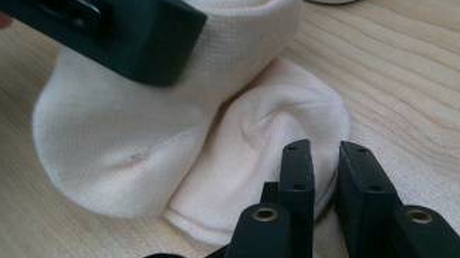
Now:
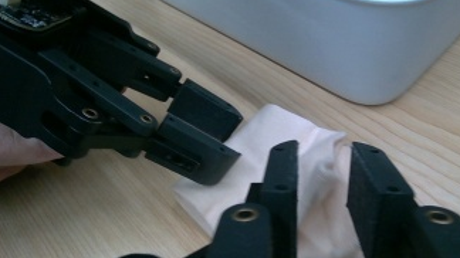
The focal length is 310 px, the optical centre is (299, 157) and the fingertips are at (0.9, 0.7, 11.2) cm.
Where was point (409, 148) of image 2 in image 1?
[391, 53]
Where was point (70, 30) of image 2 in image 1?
out of view
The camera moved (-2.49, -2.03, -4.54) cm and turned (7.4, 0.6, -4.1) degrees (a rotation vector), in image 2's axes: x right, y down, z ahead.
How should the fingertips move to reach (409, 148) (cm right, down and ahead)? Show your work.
Match in image 1: (391, 53)
Lens distortion: small
Corrected for the turn = (391, 53) rotated by (-7.4, -0.6, 4.1) degrees = (390, 103)
Shift in y = 103 - 148 = -45 px
Pixels from centre = 103 - 157 = -54 px
Depth = (focal length * move down - pixels from centre * move ahead) / shift = (310 * (-2.03) - (-54) * (-4.54)) / (-45) = (-629.3 - 245.16) / (-45) = -874.46 / (-45) = 19.4 cm
Right of the camera = (x - centre x) * depth / focal length = (409 - 299) * 19.4 / 310 = 6.9 cm
Down from the camera = (y - centre y) * depth / focal length = (148 - 157) * 19.4 / 310 = -0.6 cm
Offset = (right, down, depth) - fingertips = (6.9, -0.6, 19.4) - (0.9, 0.7, 11.2) = (6.0, -1.3, 8.2) cm
Is that point where the fingertips would close? no
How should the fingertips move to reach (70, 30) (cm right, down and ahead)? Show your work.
Match in image 1: out of view, so can't triangulate
Depth ≈ 14.2 cm
Right of the camera = (x - centre x) * depth / focal length = (70 - 299) * 14.2 / 310 = -10.5 cm
Down from the camera = (y - centre y) * depth / focal length = (30 - 157) * 14.2 / 310 = -5.8 cm
Offset = (right, down, depth) - fingertips = (-10.5, -5.8, 14.2) - (0.9, 0.7, 11.2) = (-11.4, -6.5, 3.0) cm
Is that point where the fingertips would close? no
